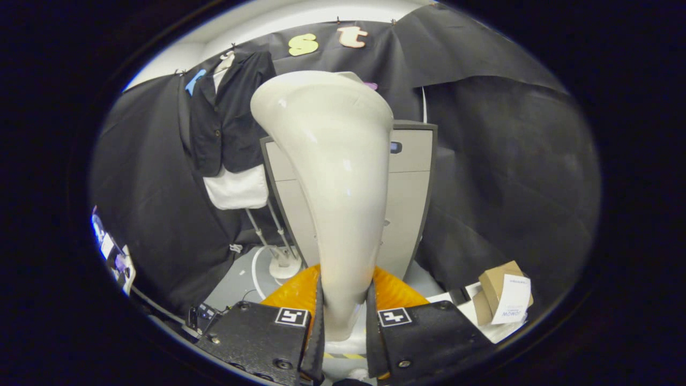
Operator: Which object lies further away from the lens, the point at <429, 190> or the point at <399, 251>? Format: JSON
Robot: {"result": "point at <399, 251>"}
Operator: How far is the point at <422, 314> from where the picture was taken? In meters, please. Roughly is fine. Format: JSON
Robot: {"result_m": 0.06}
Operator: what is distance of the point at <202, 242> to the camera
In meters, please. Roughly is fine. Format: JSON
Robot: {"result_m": 1.09}
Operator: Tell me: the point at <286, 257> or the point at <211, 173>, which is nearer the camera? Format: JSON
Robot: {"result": "point at <211, 173>"}
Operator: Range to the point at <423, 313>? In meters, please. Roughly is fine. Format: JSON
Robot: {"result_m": 0.06}
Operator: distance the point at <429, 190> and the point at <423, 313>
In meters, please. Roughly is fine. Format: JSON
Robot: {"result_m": 0.56}
